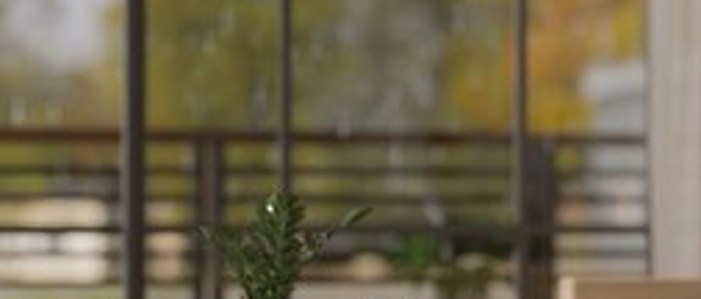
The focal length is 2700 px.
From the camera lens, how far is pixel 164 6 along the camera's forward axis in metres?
9.28

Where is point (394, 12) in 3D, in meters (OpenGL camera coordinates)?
(0.16, 0.49, -9.62)

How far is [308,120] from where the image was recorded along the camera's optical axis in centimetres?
917

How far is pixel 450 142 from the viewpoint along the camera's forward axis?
9.44 metres

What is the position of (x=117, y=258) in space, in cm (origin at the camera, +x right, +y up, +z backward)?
(-84, -40, -975)

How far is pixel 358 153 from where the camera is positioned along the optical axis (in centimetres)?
944

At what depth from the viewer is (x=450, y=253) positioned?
865 centimetres

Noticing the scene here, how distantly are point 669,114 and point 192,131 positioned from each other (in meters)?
2.02

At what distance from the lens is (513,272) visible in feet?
27.8

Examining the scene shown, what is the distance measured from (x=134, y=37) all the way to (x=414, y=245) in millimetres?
1320

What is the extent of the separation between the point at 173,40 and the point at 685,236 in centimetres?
214

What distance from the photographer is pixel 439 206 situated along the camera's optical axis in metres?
9.45

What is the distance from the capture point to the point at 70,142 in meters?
9.53

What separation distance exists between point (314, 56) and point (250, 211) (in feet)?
1.97

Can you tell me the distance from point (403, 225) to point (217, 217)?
1.27 m

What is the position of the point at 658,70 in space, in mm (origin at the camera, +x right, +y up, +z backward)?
(927, 238, -8120)

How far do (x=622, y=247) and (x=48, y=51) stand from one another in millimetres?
2065

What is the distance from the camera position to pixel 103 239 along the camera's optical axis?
9.76 metres
